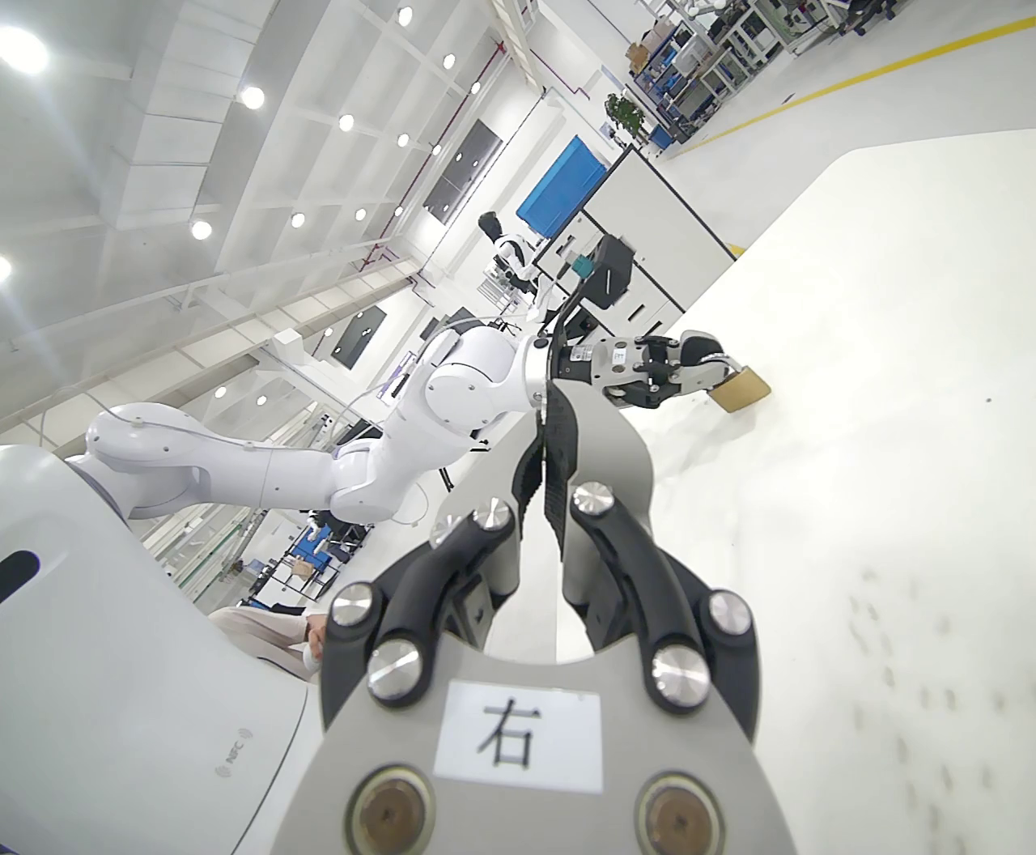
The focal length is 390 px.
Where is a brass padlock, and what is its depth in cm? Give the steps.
Position in the image: (740, 390)
Endpoints: (720, 406), (760, 378)
Apparent size = √((760 - 720)² + (406 - 378)²) = 49 px
Real size ≈ 4.3 cm
Depth = focal length × real size / apparent size = 390 × 4.3 / 49 = 34.2 cm
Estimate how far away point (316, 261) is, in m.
5.438
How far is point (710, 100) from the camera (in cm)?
498.1
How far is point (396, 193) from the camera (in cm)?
601.1
